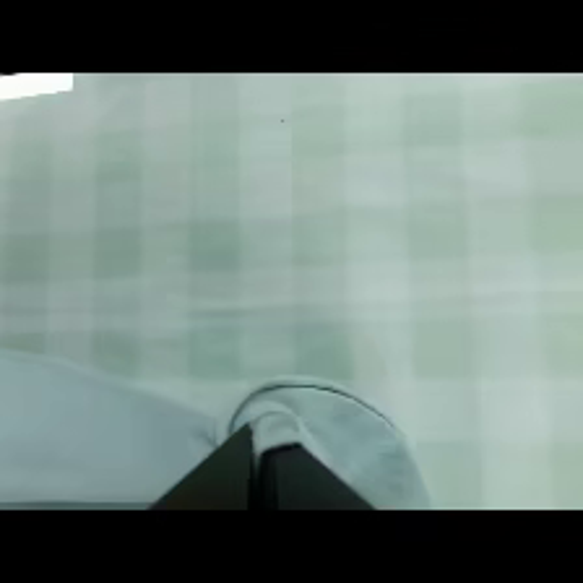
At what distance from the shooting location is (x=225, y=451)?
167 millimetres

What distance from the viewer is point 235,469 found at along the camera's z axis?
0.504ft

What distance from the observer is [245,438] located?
179 mm

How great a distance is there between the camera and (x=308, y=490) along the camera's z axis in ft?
0.462

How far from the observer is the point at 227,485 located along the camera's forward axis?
0.471 ft
